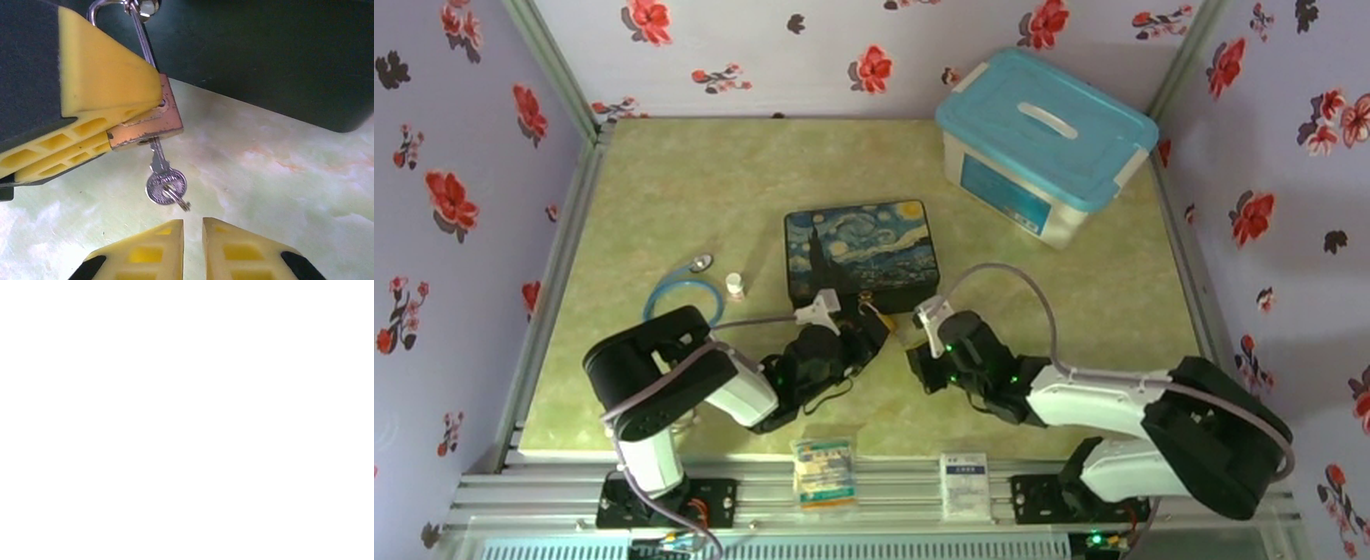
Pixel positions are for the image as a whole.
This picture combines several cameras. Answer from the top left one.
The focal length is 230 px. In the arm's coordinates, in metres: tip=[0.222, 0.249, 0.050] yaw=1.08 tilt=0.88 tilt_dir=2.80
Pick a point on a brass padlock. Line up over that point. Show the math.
Brass padlock: pixel (146, 125)
Going straight down, the gripper lands at: (205, 233)
Gap right in the picture ≈ -0.012 m
Gap up in the picture ≈ 0.037 m
Picture right, in the arm's axes = (cos(yaw), sin(yaw)) = (cos(1.08), sin(1.08)) = (0.471, 0.882)
Picture up, in the arm's axes = (-sin(yaw), cos(yaw)) = (-0.882, 0.471)
Move = gap right · picture right + gap up · picture up = -0.012 · (0.471, 0.882) + 0.037 · (-0.882, 0.471) = (-0.038, 0.007) m
New position = tip + move = (0.222, 0.249) + (-0.038, 0.007) = (0.184, 0.256) m
Length of the move = √((-0.038)² + 0.007²) = 0.039 m
Lined up to begin with (within 0.02 m)? 0.039 ≥ 0.02, so no
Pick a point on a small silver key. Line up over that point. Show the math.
Small silver key: pixel (165, 185)
Going straight down, the gripper lands at: (205, 233)
Gap right in the picture ≈ -0.011 m
Gap up in the picture ≈ 0.019 m
Picture right, in the arm's axes = (cos(yaw), sin(yaw)) = (cos(1.08), sin(1.08)) = (0.471, 0.882)
Picture up, in the arm's axes = (-sin(yaw), cos(yaw)) = (-0.882, 0.471)
Move = gap right · picture right + gap up · picture up = -0.011 · (0.471, 0.882) + 0.019 · (-0.882, 0.471) = (-0.022, -0.001) m
New position = tip + move = (0.222, 0.249) + (-0.022, -0.001) = (0.200, 0.248) m
Length of the move = √((-0.022)² + (-0.001)²) = 0.022 m
Lined up to begin with (within 0.02 m)? 0.022 ≥ 0.02, so no
